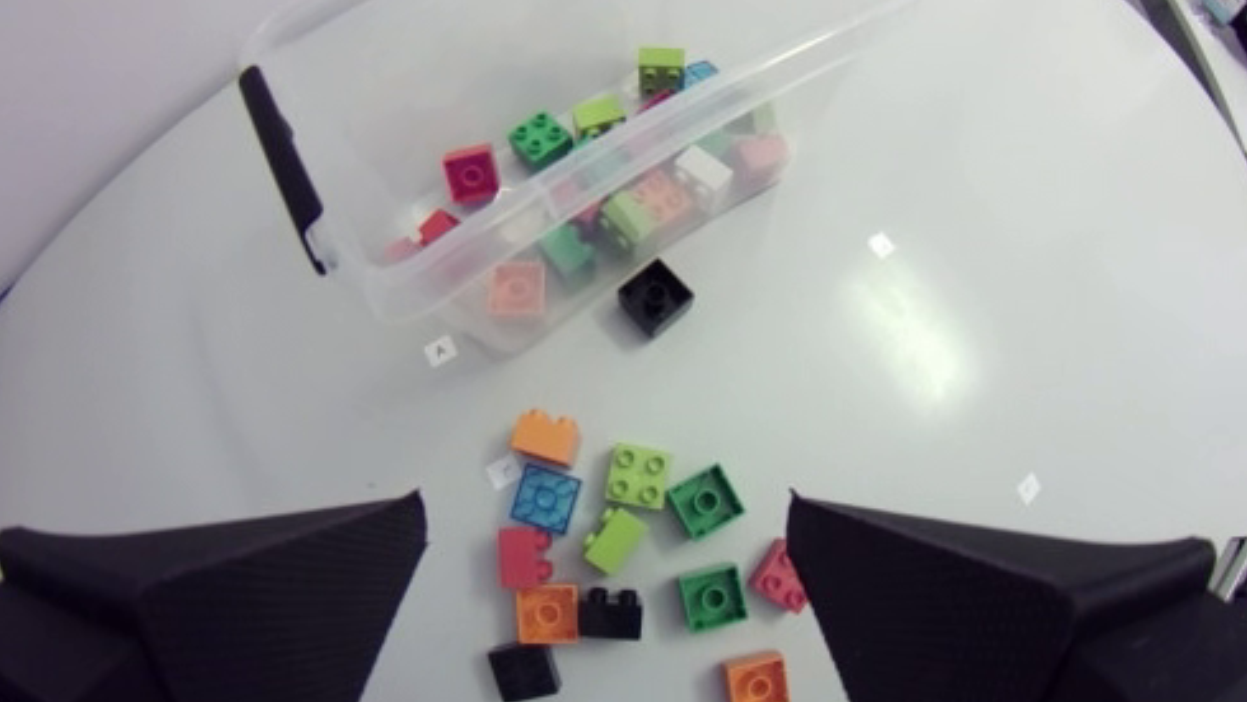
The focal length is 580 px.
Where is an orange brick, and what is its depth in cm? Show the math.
Pixel: (545, 438)
Edge pixels: (514, 427), (575, 444)
Apparent span = √((575 − 514)² + (444 − 427)²) = 63 px
True span ≈ 3.4 cm
Distance from the camera = focal length × true span ÷ apparent span = 580 × 3.4 ÷ 63 = 31.3 cm
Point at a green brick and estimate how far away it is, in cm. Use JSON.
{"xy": [711, 586], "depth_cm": 28.4}
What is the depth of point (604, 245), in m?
0.288
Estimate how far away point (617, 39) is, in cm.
35.6
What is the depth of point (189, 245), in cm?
38.3
